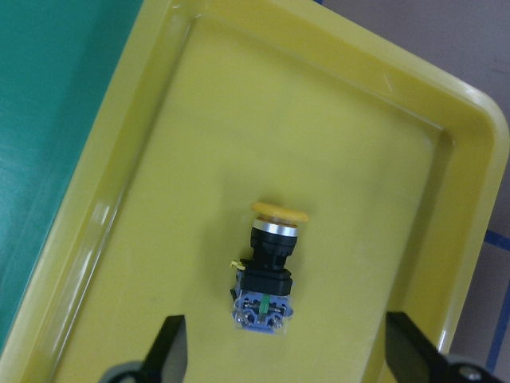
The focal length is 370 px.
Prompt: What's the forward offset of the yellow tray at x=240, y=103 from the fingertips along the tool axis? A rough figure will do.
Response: 10 centimeters

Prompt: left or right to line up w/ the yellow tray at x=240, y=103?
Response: left

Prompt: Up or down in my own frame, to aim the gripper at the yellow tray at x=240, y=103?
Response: up

